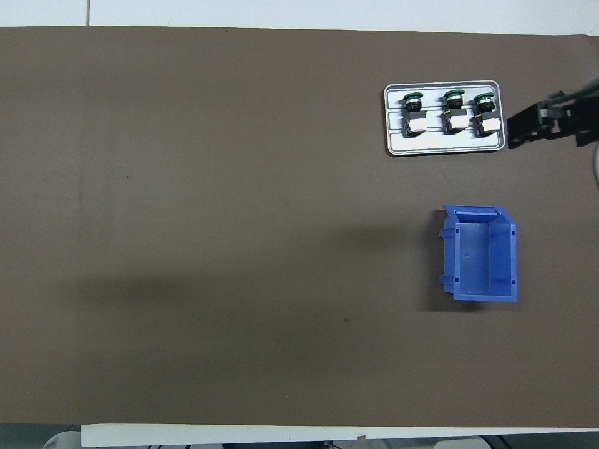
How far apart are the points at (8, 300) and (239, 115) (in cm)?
58.7
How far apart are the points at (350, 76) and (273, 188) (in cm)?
28.2
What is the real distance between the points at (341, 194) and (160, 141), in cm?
38.4
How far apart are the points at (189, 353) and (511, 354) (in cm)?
62.9
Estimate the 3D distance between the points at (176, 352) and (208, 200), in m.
0.303
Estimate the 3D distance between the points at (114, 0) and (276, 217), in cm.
56.5
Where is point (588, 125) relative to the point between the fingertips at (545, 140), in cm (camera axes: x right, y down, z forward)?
-3.3, 0.8, -11.8
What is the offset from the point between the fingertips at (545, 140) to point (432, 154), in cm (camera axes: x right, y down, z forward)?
-3.0, -3.3, 30.8
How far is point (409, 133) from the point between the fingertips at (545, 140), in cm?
32.4
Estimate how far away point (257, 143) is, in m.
0.869
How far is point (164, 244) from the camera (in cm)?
84.5
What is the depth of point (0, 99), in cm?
87.7
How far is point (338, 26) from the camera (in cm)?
88.7
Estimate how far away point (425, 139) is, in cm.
87.1
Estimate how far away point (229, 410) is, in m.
0.817
